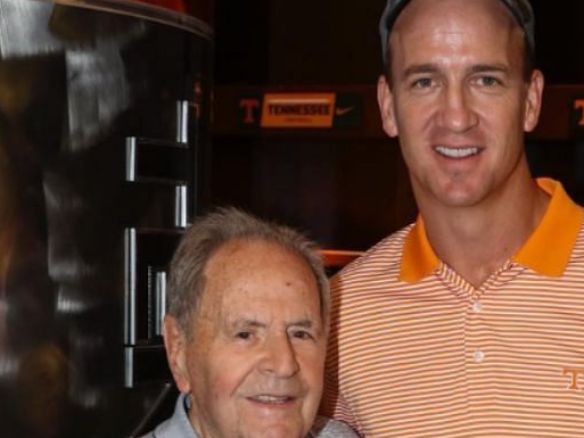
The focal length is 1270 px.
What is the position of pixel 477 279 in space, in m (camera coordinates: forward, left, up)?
(1.64, -0.24, -0.08)

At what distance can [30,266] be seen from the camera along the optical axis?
1.84 meters

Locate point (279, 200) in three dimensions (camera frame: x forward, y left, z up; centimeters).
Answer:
(451, 4, 6)

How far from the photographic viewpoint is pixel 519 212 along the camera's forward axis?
1646mm

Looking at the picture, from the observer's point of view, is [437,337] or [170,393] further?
[170,393]

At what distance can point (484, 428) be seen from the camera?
1.57 meters

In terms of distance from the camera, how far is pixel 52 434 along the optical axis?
1.89 meters

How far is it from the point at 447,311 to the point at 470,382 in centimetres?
10

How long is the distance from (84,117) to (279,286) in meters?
0.55

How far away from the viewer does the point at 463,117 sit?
5.22 feet

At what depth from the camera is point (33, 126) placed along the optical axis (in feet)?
6.02

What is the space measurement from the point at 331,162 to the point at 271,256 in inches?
115

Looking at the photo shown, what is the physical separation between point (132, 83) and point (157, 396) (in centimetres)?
50

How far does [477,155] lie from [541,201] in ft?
0.47

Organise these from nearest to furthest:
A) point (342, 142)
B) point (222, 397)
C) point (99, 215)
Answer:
point (222, 397)
point (99, 215)
point (342, 142)

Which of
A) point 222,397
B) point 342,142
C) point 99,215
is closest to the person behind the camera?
point 222,397

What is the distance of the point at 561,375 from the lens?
1556mm

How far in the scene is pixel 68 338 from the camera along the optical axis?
190cm

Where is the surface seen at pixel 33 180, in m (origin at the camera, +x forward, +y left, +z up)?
(1.84, 0.37, 0.06)

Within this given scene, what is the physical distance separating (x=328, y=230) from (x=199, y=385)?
2956 millimetres

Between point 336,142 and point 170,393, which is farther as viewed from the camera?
point 336,142

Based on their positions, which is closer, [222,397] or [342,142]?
[222,397]

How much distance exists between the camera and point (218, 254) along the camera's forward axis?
1519mm
